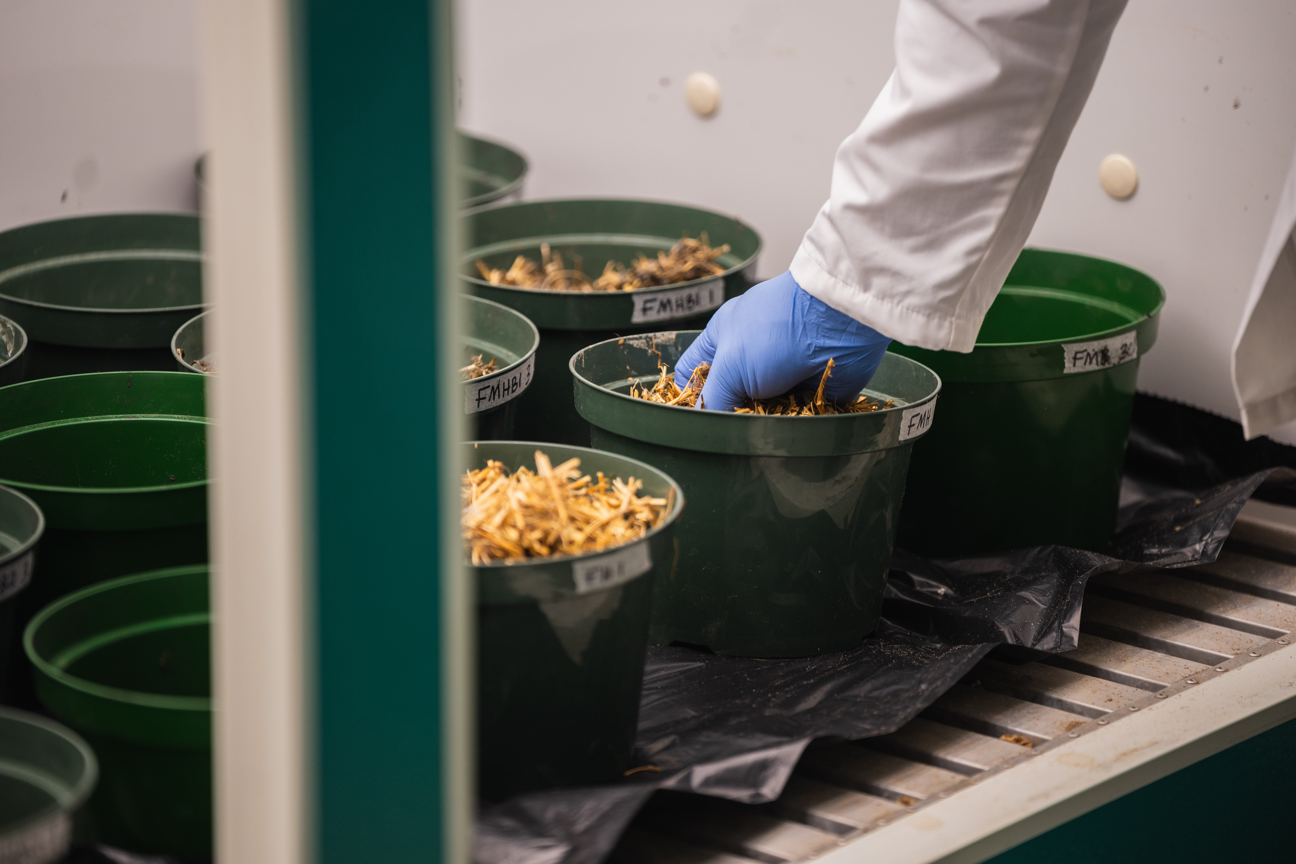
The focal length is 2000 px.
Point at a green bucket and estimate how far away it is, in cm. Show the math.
Location: (765, 501)
Endpoints: (578, 354), (881, 595)
Size in the image = sqrt((881 - 578)**2 + (595 - 354)**2) = 387 px
True size ~ 26.3 cm
Distance from the camera = focal length * true size / size in the image = 2000 * 26.3 / 387 = 135.9 cm
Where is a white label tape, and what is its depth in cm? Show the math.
Location: (678, 302)
Endpoints: (630, 315), (723, 292)
Size in the image = sqrt((723 - 630)**2 + (315 - 292)**2) = 96 px
True size ~ 7.6 cm
Distance from the camera = focal length * true size / size in the image = 2000 * 7.6 / 96 = 158.3 cm
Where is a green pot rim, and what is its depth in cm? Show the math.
Location: (744, 426)
Endpoints: (578, 400), (923, 434)
Size in the image = sqrt((923 - 578)**2 + (434 - 400)**2) = 347 px
True size ~ 22.9 cm
Distance from the camera = focal length * true size / size in the image = 2000 * 22.9 / 347 = 132.0 cm
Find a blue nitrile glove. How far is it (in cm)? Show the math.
Location: (782, 347)
Endpoints: (680, 358), (888, 339)
Size in the image = sqrt((888 - 680)**2 + (358 - 339)**2) = 209 px
True size ~ 14.4 cm
Distance from the camera = focal length * true size / size in the image = 2000 * 14.4 / 209 = 137.8 cm
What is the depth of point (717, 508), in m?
1.347
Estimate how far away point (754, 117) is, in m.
1.893
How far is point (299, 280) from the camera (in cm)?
91.0
